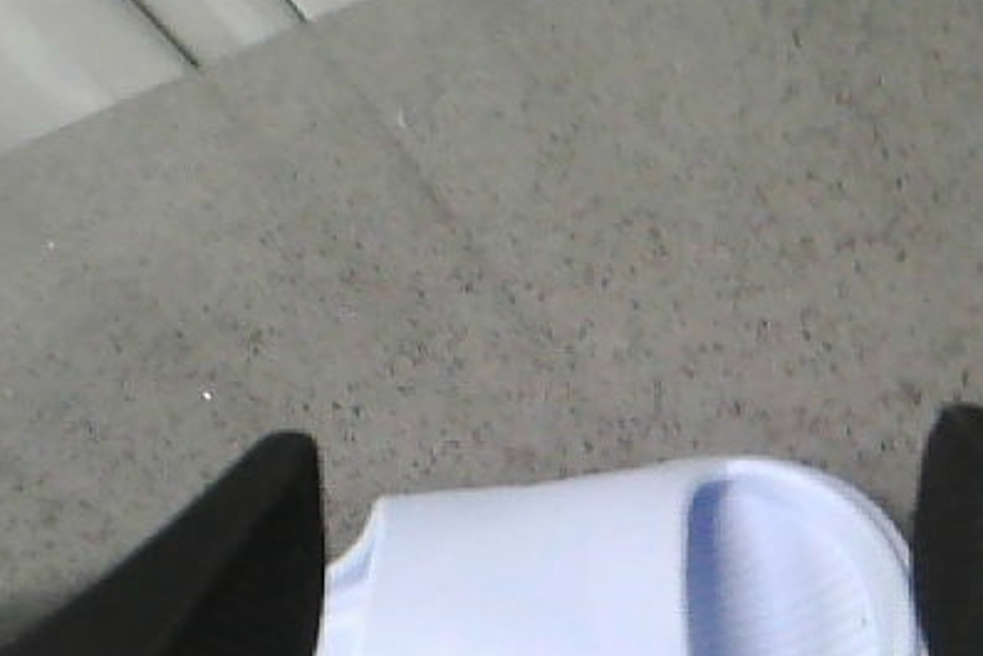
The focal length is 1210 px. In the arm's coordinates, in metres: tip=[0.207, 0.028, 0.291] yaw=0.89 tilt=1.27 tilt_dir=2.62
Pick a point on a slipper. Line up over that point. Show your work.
Slipper: at (694, 625)
Where the gripper would land: below the picture
Gap right in the picture ≈ -0.061 m
Gap up in the picture ≈ 0.080 m
Picture right, in the arm's axes = (cos(yaw), sin(yaw)) = (cos(0.89), sin(0.89)) = (0.629, 0.777)
Picture up, in the arm's axes = (-sin(yaw), cos(yaw)) = (-0.777, 0.629)
Move = gap right * picture right + gap up * picture up = -0.061 * (0.629, 0.777) + 0.080 * (-0.777, 0.629) = (-0.101, 0.003) m
New position = tip + move = (0.207, 0.028) + (-0.101, 0.003) = (0.106, 0.031) m
Distance to move = sqrt((-0.101)^2 + 0.003^2) = 0.101 m
Lined up before the move (within 0.02 m)? 0.101 >= 0.02, so no
